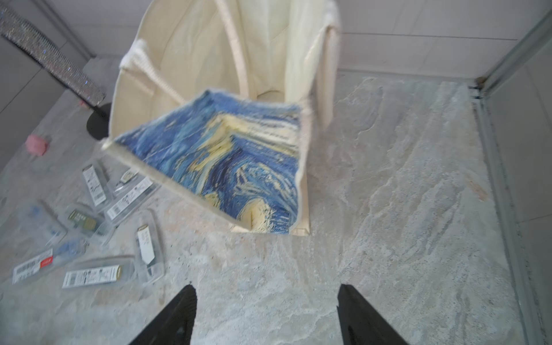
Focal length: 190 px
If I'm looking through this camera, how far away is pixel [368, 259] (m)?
approximately 0.332 m

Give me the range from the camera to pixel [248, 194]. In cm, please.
approximately 31.1 cm

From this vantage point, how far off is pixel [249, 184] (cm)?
approximately 28.0 cm

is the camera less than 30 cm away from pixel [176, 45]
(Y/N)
Y

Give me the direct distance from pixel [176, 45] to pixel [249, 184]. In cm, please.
approximately 18.0 cm

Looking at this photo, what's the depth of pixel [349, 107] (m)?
approximately 0.468 m

